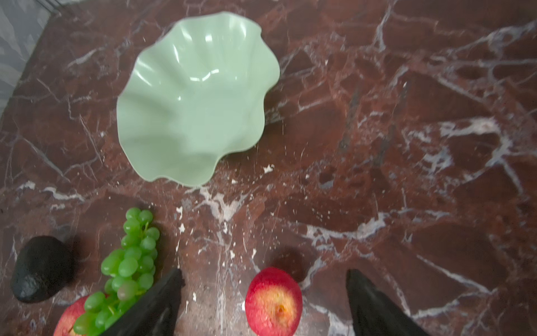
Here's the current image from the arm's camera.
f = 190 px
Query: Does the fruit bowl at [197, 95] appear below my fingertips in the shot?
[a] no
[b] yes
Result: [a]
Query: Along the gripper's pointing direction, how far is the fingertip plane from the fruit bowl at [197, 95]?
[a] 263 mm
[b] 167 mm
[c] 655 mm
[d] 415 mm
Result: [a]
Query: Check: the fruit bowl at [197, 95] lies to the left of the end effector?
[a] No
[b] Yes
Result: [b]
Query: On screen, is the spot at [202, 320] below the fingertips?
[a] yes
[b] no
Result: [a]
